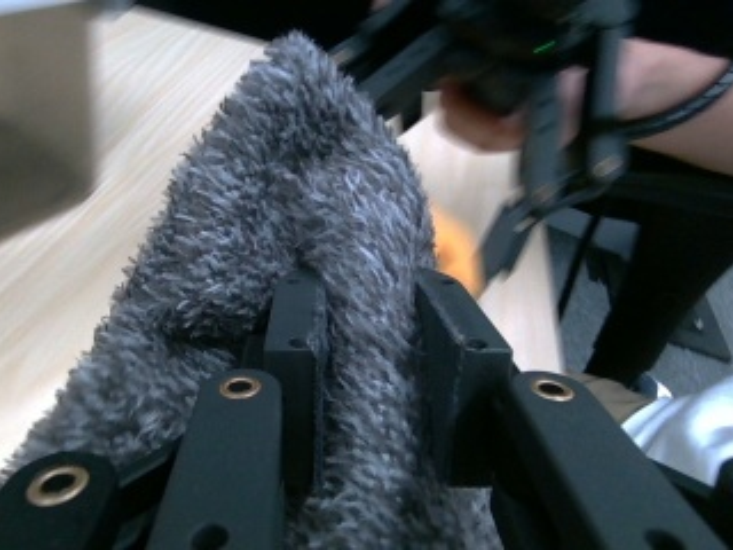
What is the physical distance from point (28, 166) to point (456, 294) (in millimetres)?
262

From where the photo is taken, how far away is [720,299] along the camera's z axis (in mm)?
1556

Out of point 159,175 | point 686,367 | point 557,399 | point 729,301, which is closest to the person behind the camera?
point 557,399

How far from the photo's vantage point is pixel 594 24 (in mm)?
184

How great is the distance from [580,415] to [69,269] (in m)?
0.263

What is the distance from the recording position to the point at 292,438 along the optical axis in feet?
0.244

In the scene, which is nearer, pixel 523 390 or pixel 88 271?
pixel 523 390

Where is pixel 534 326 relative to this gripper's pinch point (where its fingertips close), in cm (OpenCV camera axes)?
(10.0, 2.3, 19.2)

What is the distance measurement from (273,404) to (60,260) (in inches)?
9.66

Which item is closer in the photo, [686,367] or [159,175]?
[159,175]

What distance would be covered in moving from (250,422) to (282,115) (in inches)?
2.23

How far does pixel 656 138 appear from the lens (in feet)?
1.186

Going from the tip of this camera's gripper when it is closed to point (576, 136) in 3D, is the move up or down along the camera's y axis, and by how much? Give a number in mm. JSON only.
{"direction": "up", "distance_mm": 57}

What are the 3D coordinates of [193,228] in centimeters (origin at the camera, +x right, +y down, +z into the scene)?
(-3.2, -0.9, 8.9)

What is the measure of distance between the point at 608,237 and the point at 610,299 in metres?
0.230

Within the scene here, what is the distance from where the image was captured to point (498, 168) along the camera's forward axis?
17.08 inches

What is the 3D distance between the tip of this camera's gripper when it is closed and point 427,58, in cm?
12.0

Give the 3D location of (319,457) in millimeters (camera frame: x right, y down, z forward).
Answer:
(-8, 29, 80)

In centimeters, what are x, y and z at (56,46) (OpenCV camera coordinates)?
(-14.8, -10.9, 22.4)

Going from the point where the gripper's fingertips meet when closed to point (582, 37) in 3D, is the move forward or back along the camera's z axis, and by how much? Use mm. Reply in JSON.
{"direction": "forward", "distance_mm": 72}

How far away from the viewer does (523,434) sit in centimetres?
6.7

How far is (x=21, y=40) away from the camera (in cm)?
20.9

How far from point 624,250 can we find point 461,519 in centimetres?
168.2

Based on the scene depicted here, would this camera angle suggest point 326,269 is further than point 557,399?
Yes

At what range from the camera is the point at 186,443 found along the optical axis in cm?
5.6

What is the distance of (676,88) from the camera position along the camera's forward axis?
31.0cm

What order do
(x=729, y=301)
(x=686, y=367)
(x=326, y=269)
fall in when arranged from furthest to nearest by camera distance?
(x=729, y=301)
(x=686, y=367)
(x=326, y=269)
